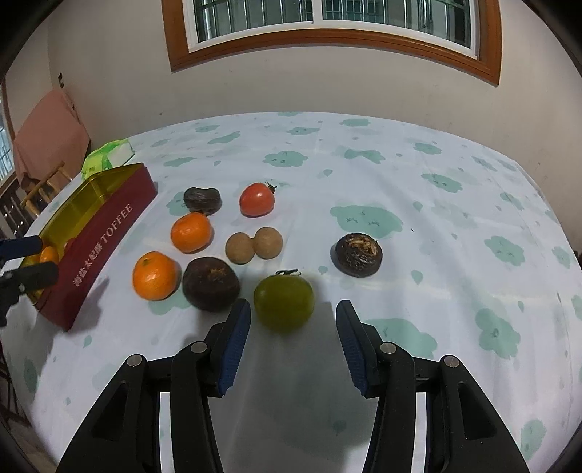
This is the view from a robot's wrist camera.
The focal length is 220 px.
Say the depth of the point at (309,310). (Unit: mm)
129 millimetres

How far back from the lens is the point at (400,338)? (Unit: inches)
5 inches

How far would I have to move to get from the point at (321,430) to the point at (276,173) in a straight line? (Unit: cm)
27 centimetres

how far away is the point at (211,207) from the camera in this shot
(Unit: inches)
9 inches

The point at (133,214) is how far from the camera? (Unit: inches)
9 inches

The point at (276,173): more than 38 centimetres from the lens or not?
no

